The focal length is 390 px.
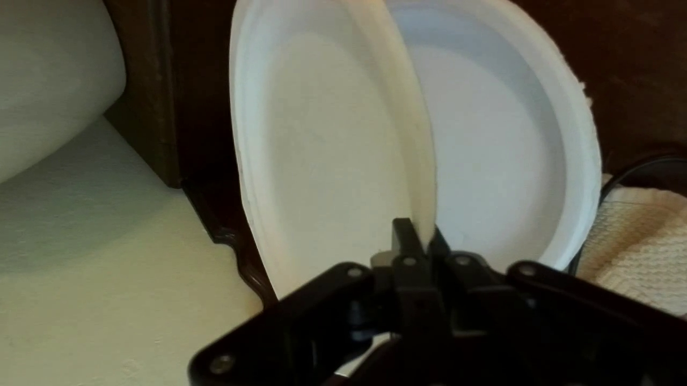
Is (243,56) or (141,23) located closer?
(243,56)

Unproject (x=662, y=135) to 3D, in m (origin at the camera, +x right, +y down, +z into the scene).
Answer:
(0.182, -0.034, 0.226)

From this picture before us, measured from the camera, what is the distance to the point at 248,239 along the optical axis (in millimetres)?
437

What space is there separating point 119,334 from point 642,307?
15.65 inches

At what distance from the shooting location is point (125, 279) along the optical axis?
39.3 cm

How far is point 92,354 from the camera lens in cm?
34.7

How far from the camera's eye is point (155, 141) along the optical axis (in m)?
0.419

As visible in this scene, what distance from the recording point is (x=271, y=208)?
0.310 metres

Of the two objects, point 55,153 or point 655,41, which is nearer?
point 655,41

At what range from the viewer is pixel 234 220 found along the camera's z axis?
0.445 m

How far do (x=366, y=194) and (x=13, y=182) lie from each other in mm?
409

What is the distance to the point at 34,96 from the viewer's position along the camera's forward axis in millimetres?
330

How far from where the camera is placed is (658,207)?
227 mm

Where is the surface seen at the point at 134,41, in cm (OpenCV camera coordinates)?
(-18.5, -13.6, 34.6)

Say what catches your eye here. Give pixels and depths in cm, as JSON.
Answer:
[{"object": "cloth", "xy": [644, 240], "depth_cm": 23.0}, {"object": "top plate", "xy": [332, 150], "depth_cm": 24.6}]

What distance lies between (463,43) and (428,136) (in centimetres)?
11.2

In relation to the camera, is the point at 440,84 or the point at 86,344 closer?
the point at 440,84

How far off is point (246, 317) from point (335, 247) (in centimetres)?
18.4
